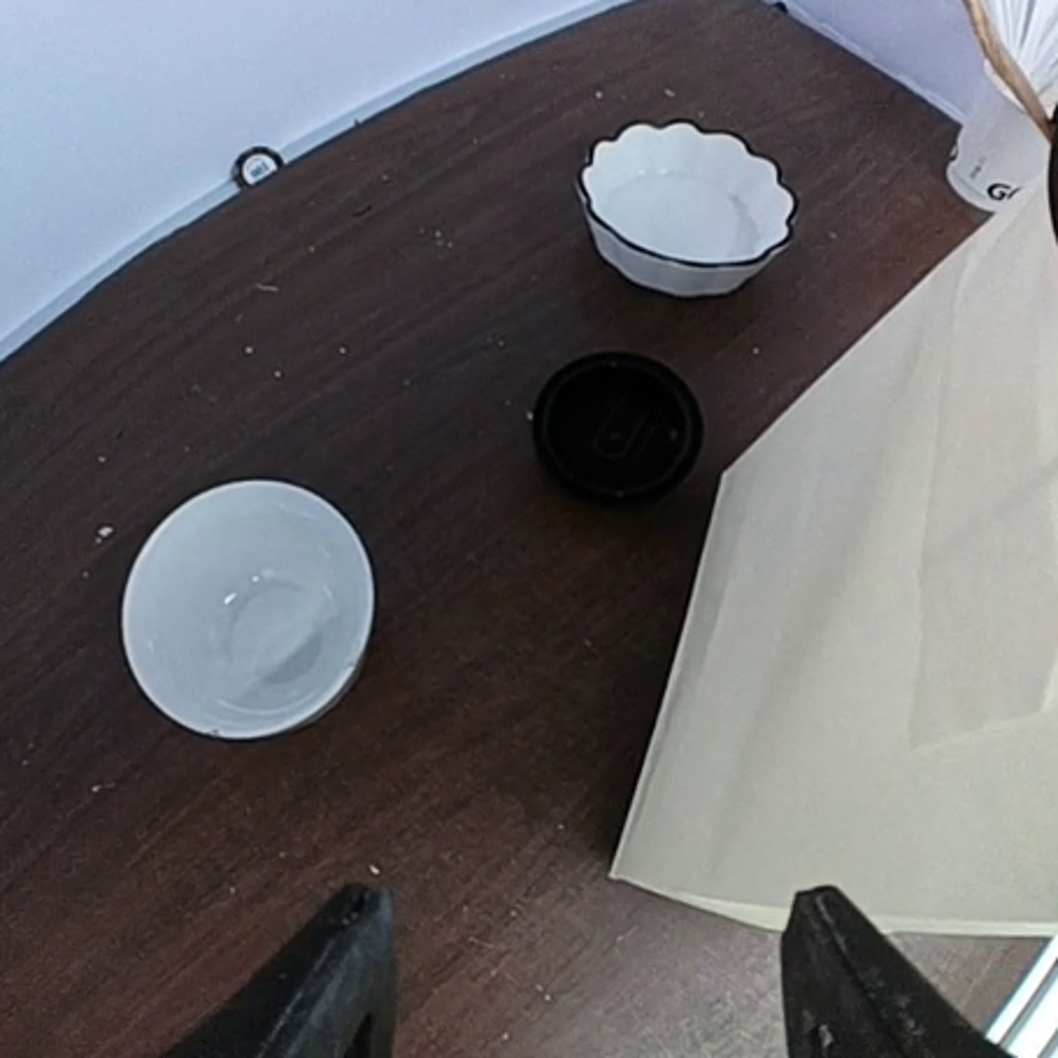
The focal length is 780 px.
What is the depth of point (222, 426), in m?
0.416
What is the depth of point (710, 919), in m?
0.333
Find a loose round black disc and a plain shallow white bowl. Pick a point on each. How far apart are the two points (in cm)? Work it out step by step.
Loose round black disc: pixel (617, 424), depth ≈ 42.2 cm
Plain shallow white bowl: pixel (249, 605), depth ≈ 35.4 cm
Offset across the image ≈ 20.2 cm
Depth offset = 42.2 - 35.4 = 6.8 cm
Distance = √(offset across the image² + depth offset²) = √(20.2² + 6.8²) = 21.3 cm
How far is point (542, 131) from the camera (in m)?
0.535
